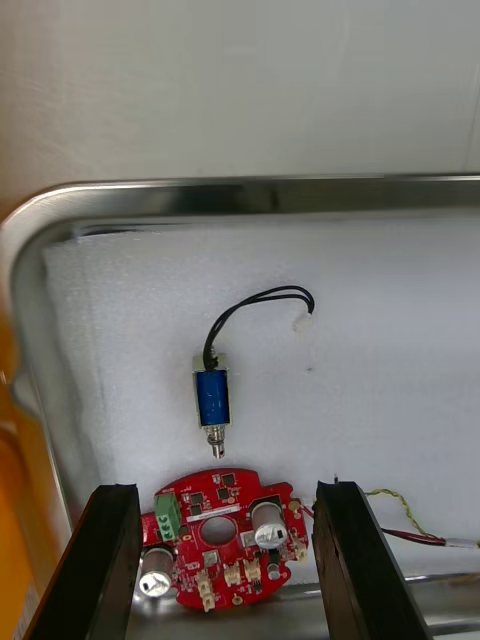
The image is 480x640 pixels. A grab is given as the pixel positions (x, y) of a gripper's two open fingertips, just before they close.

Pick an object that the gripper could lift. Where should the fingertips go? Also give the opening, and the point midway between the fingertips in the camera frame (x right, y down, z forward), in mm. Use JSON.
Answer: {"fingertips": [[172, 408], [254, 396]], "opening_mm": 38, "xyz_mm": [-8, 42, 181]}

